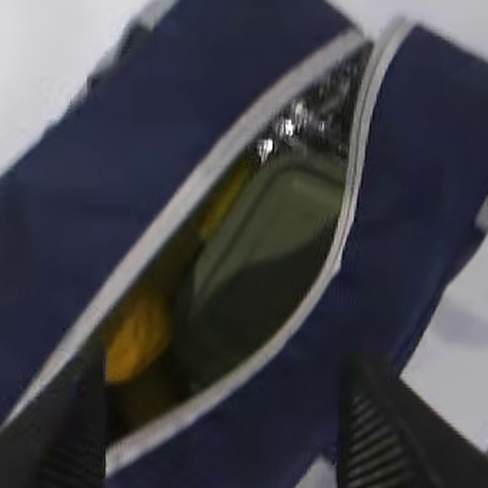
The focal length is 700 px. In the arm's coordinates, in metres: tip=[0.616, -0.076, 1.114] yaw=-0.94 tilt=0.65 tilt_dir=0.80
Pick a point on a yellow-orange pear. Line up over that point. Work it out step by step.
Yellow-orange pear: at (139, 333)
Where the gripper would land: (259, 404)
Error right in the image ≈ -0.062 m
Error up in the image ≈ 0.035 m
Image right, in the arm's axes = (cos(yaw), sin(yaw)) = (cos(-0.94), sin(-0.94)) = (0.590, -0.808)
Image up, in the arm's axes = (-sin(yaw), cos(yaw)) = (0.808, 0.590)
Move = error right · image right + error up · image up = -0.062 · (0.590, -0.808) + 0.035 · (0.808, 0.590) = (-0.008, 0.071) m
Goal = tip + move = (0.616, -0.076) + (-0.008, 0.071) = (0.608, -0.005) m
Length of the move = √((-0.008)² + 0.071²) = 0.071 m
Lined up already (within 0.02 m)? 0.071 ≥ 0.02, so no
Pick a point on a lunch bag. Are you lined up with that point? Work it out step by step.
Lunch bag: at (52, 283)
Where the gripper would land: (259, 404)
Error right in the image ≈ -0.069 m
Error up in the image ≈ 0.042 m
Image right, in the arm's axes = (cos(yaw), sin(yaw)) = (cos(-0.94), sin(-0.94)) = (0.590, -0.808)
Image up, in the arm's axes = (-sin(yaw), cos(yaw)) = (0.808, 0.590)
Move = error right · image right + error up · image up = -0.069 · (0.590, -0.808) + 0.042 · (0.808, 0.590) = (-0.007, 0.081) m
Goal = tip + move = (0.616, -0.076) + (-0.007, 0.081) = (0.609, 0.005) m
Length of the move = √((-0.007)² + 0.081²) = 0.081 m
Lined up (within 0.02 m)? 0.081 ≥ 0.02, so no
